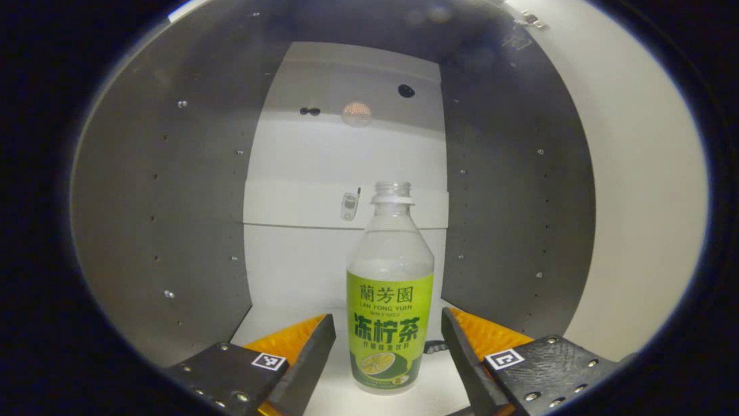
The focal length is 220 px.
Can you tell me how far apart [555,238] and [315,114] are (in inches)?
16.61

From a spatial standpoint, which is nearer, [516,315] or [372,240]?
[372,240]

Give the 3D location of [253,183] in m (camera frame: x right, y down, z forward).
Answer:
(-0.190, -0.043, 0.314)

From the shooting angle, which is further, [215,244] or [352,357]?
[215,244]

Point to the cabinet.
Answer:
(162, 224)

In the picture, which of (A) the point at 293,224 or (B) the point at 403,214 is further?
(A) the point at 293,224

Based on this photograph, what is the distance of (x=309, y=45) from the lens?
0.35 m

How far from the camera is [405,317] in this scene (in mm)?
129

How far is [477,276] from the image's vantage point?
0.30 meters

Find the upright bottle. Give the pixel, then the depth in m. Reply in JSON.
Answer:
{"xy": [391, 305], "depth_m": 0.128}

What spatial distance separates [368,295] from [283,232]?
0.24 meters

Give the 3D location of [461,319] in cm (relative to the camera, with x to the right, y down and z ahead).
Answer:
(5.9, 8.6, 11.6)

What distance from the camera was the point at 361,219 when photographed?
35.9 centimetres

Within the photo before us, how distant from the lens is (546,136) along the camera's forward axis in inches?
7.02

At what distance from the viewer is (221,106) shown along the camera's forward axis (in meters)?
0.17

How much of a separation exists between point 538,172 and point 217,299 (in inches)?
16.72

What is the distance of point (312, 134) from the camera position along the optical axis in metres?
0.34

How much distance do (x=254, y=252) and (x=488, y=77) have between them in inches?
20.36

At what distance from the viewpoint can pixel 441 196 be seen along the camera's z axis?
401 mm
